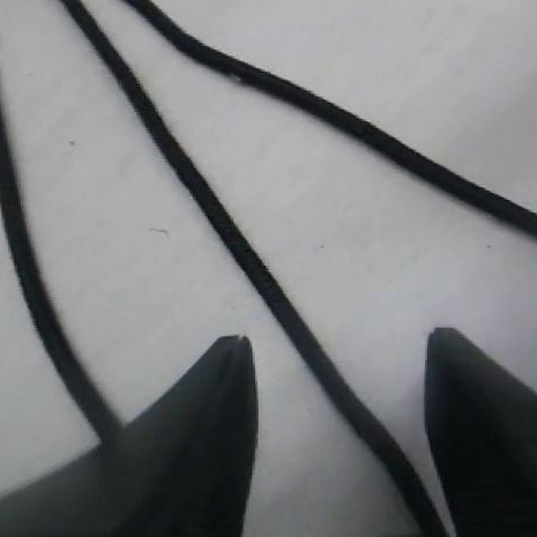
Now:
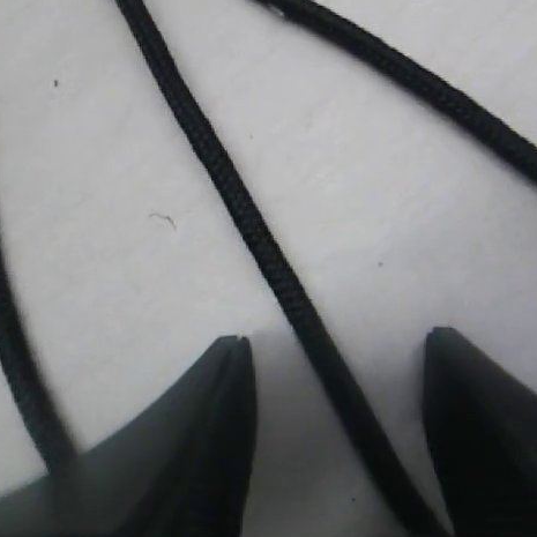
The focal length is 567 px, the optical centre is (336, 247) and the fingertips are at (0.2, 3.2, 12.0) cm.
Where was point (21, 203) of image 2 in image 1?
[50, 231]
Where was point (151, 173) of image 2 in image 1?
[149, 201]
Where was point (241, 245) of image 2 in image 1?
[225, 249]
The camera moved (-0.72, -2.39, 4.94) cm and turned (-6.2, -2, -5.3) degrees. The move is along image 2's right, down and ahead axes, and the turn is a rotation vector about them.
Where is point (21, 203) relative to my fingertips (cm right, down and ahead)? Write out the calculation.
In image 1: (50, 231)
Lens distortion: small
Without the rotation = (50, 231) rotated by (6.2, 2, 5.3) degrees = (77, 145)
Parallax in y = 145 − 203 = -58 px
Pixels from centre = 145 − 247 = -102 px
Depth = (focal length × move down − pixels from centre × move ahead) ÷ parallax = (567 × (-2.39) − (-102) × 4.94) ÷ (-58) = (-1355.13 − (-503.88)) ÷ (-58) = -851.25 ÷ (-58) = 14.7 cm
Right of the camera = (x − centre x) × depth ÷ focal length = (21 − 336) × 14.7 ÷ 567 = -8.2 cm
Down from the camera = (y − centre y) × depth ÷ focal length = (203 − 247) × 14.7 ÷ 567 = -1.1 cm
Offset = (right, down, depth) − fingertips = (-8.2, -1.1, 14.7) − (0.2, 3.2, 12.0) = (-8.4, -4.3, 2.7) cm
Between the fingers? no
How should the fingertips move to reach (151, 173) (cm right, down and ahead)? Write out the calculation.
In image 1: (149, 201)
Lens distortion: small
Without the rotation = (149, 201) rotated by (6.2, 2, 5.3) degrees = (176, 123)
Parallax in y = 123 − 173 = -50 px
Pixels from centre = 123 − 247 = -124 px
Depth = (focal length × move down − pixels from centre × move ahead) ÷ parallax = (567 × (-2.39) − (-124) × 4.94) ÷ (-50) = (-1355.13 − (-612.56)) ÷ (-50) = -742.57 ÷ (-50) = 14.9 cm
Right of the camera = (x − centre x) × depth ÷ focal length = (151 − 336) × 14.9 ÷ 567 = -4.9 cm
Down from the camera = (y − centre y) × depth ÷ focal length = (173 − 247) × 14.9 ÷ 567 = -1.9 cm
Offset = (right, down, depth) − fingertips = (-4.9, -1.9, 14.9) − (0.2, 3.2, 12.0) = (-5.1, -5.1, 2.9) cm
Between the fingers? no
